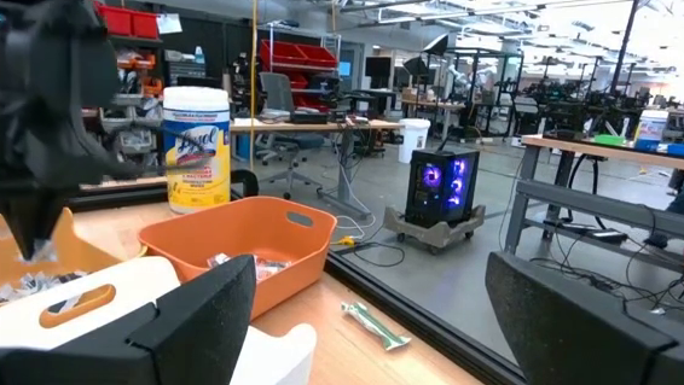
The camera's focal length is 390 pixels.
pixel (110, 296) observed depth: 0.319m
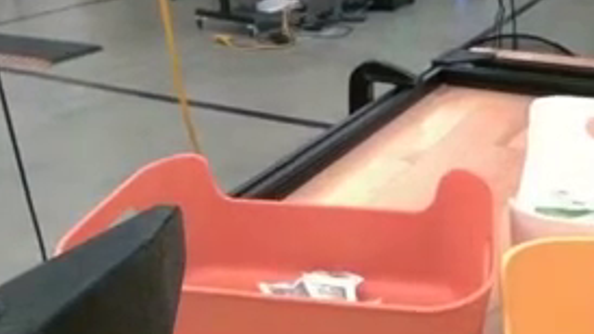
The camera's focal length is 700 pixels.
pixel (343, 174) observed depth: 0.603m
